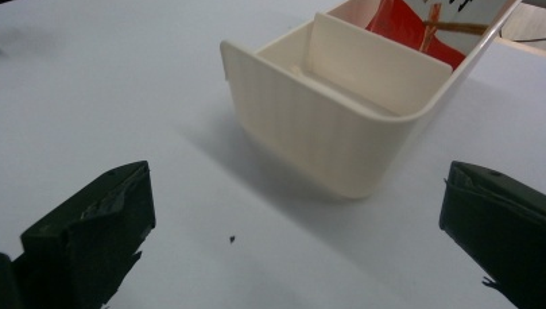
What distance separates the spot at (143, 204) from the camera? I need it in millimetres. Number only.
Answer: 79
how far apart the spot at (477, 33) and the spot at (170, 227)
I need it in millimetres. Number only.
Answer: 246
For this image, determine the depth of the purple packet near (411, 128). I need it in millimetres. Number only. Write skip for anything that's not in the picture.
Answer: skip
